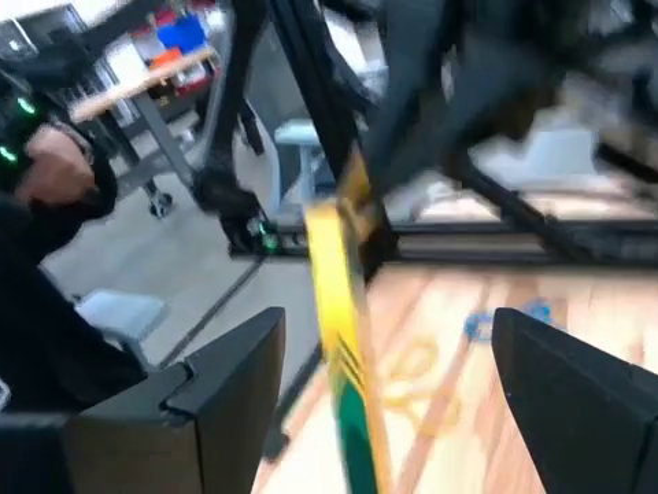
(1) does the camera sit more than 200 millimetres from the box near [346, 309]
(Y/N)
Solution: N
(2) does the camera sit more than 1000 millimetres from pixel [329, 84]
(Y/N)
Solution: N
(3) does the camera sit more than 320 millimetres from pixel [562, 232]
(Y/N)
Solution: Y
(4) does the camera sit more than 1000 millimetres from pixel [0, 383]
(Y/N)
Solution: N
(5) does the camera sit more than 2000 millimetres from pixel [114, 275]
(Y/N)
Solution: Y
